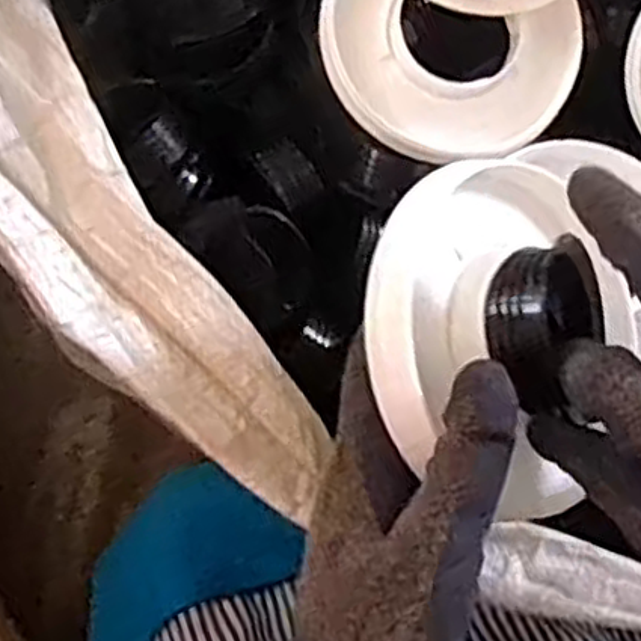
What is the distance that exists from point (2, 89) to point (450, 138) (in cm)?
20.5

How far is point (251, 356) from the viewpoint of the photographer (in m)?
0.414

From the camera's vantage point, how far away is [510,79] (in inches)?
18.62

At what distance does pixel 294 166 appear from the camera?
0.464 m

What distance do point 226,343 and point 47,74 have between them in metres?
0.142

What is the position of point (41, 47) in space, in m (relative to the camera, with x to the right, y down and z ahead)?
(-0.122, -0.121, 0.430)

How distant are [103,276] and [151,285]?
21mm

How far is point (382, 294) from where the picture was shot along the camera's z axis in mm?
322

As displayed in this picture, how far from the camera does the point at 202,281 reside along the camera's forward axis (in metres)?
0.417

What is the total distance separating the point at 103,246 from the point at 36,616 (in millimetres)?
609

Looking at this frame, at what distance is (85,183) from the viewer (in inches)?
16.29

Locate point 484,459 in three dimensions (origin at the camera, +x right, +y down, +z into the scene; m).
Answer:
(0.052, 0.043, 0.302)

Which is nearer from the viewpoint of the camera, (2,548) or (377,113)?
(377,113)

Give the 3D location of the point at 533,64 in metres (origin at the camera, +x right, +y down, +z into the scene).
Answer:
(0.108, -0.131, 0.472)

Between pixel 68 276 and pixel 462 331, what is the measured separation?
16.5 centimetres

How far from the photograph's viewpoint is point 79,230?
418mm

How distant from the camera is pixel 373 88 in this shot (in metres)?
0.463

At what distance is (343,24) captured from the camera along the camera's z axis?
0.461 m

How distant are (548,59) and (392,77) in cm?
8.2
